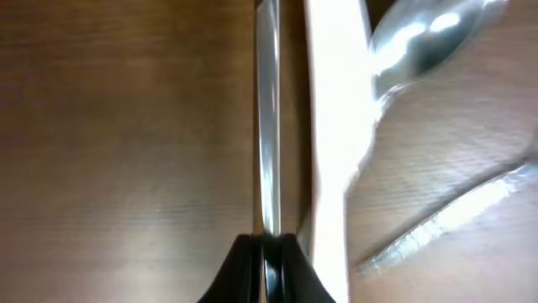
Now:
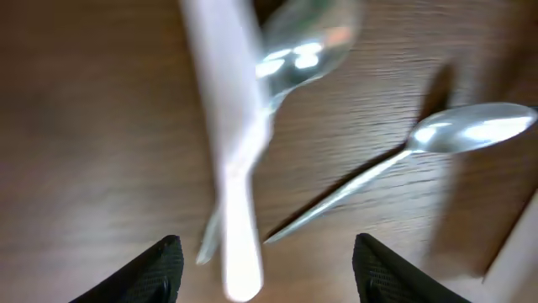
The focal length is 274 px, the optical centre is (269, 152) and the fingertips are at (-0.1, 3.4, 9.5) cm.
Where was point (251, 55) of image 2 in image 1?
[366, 45]
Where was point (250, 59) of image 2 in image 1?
[365, 48]
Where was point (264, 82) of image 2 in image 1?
[373, 80]
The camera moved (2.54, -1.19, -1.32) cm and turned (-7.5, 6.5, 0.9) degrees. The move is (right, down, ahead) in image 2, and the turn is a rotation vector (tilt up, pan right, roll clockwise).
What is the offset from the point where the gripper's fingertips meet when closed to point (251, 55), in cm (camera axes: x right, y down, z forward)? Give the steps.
Match in image 1: (366, 45)
Lens distortion: small
With the camera's turn undone = (366, 45) rotated by (7.5, -6.5, -0.9) degrees = (335, 4)
Shift in x = 335 - 251 = 84 px
Pixels from centre = 335 - 269 = 66 px
Depth = (focal length × move right - pixels from centre × move ahead) / shift = (274 × 2.54 - 66 × (-1.32)) / 84 = (695.96 - (-87.12)) / 84 = 783.08 / 84 = 9.3 cm
Right of the camera = (x - centre x) × depth / focal length = (251 - 269) × 9.3 / 274 = -0.6 cm
Down from the camera = (y - centre y) × depth / focal length = (55 - 152) × 9.3 / 274 = -3.3 cm
Offset = (right, down, depth) - fingertips = (-0.6, -3.3, 9.3) - (-0.1, 3.4, 9.5) = (-0.5, -6.7, -0.2) cm
Would the fingertips close on that exact spot? no
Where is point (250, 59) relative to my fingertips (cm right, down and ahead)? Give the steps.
Match in image 1: (365, 48)
Lens distortion: small
With the camera's turn undone = (365, 48) rotated by (7.5, -6.5, -0.9) degrees = (334, 8)
Shift in x = 334 - 250 = 84 px
Pixels from centre = 334 - 269 = 65 px
Depth = (focal length × move right - pixels from centre × move ahead) / shift = (274 × 2.54 - 65 × (-1.32)) / 84 = (695.96 - (-85.8)) / 84 = 781.76 / 84 = 9.3 cm
Right of the camera = (x - centre x) × depth / focal length = (250 - 269) × 9.3 / 274 = -0.6 cm
Down from the camera = (y - centre y) × depth / focal length = (59 - 152) × 9.3 / 274 = -3.2 cm
Offset = (right, down, depth) - fingertips = (-0.6, -3.2, 9.3) - (-0.1, 3.4, 9.5) = (-0.5, -6.6, -0.2) cm
Would the fingertips close on that exact spot? no
